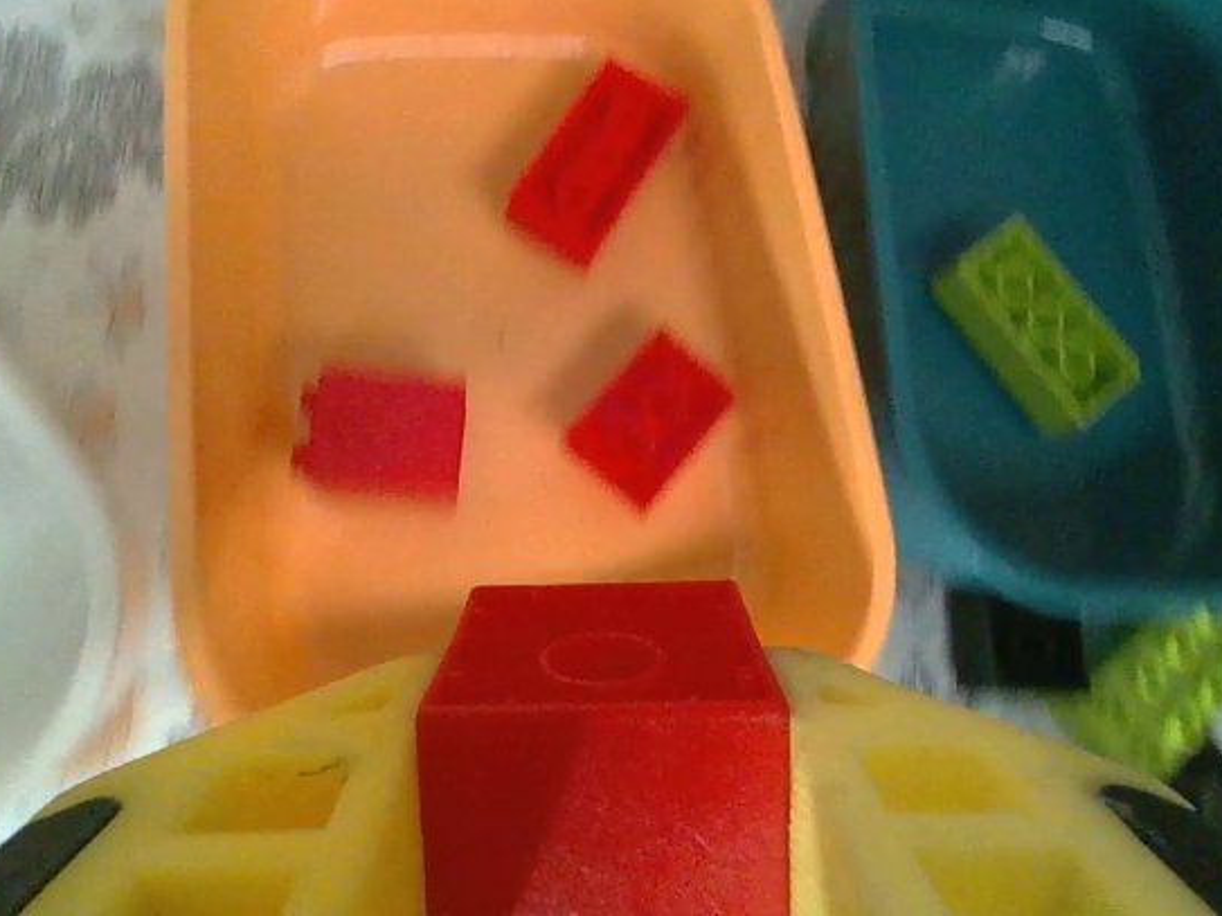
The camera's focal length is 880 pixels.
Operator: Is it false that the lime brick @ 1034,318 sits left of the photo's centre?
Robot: Yes.
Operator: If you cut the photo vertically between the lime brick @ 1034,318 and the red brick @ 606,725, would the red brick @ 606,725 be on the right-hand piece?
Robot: No.
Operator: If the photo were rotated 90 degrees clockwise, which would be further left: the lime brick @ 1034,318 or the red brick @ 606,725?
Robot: The red brick.
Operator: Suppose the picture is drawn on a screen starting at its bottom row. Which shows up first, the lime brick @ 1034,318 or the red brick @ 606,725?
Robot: The red brick.
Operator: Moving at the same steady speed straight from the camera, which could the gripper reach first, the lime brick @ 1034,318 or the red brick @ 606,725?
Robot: The red brick.
